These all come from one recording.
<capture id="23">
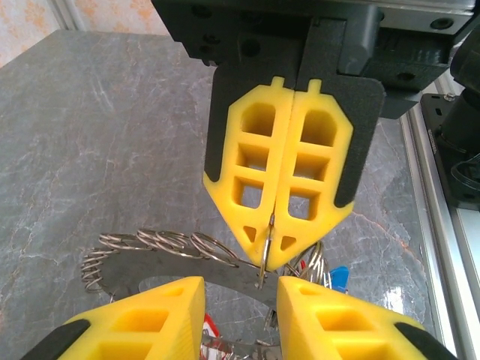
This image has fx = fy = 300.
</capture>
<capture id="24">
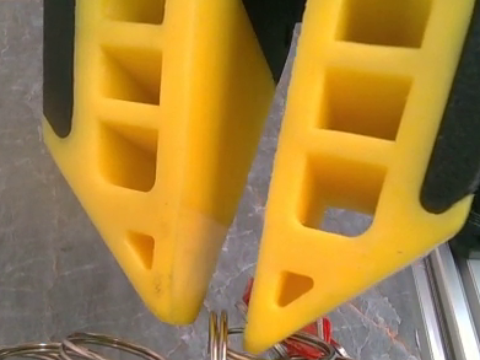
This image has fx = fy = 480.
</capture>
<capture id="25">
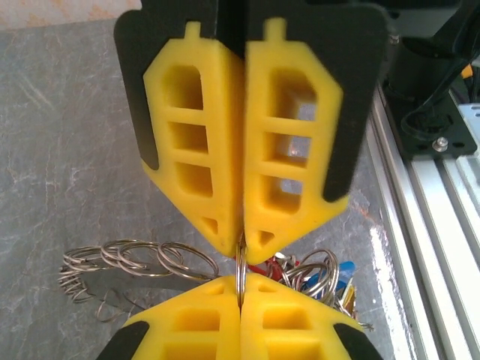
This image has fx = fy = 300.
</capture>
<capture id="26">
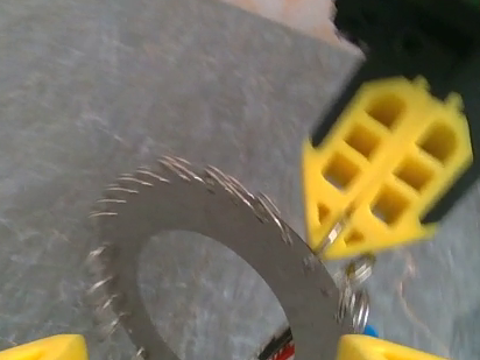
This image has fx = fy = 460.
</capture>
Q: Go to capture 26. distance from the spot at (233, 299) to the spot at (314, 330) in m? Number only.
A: 0.162
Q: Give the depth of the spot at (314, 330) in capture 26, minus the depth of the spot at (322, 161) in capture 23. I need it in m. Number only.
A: 0.081
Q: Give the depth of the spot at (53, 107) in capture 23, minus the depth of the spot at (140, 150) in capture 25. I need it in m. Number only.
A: 0.380
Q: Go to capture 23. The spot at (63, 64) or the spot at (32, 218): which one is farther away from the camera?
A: spot at (63, 64)
